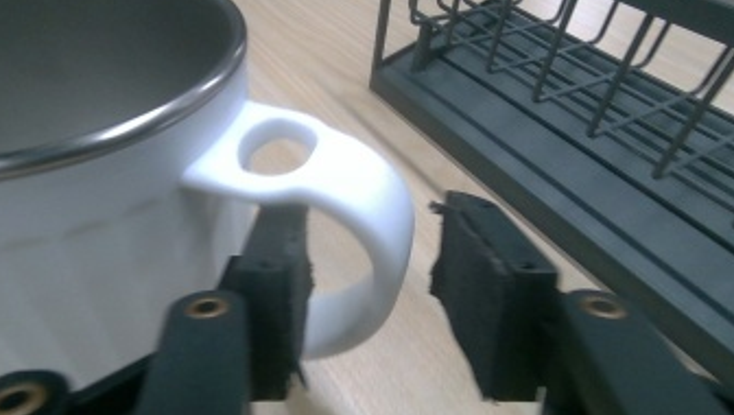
Query: what is distance of the surface at <457, 328> to the camera
Tell me briefly.
Result: It's 9.2 cm away.
Query: Between the surface at <521, 381> and the surface at <457, 328>, how far is it? Tell me briefly.
Result: Roughly 1.6 cm in a straight line.
Query: In three-dimensional space, how far apart are the surface at <77, 88> and the surface at <560, 381>? Tell me briefly.
Result: 12.7 cm
Query: How far is it from the surface at <138, 77> over to the surface at <346, 243>? Tell me briefly.
Result: 10.3 cm
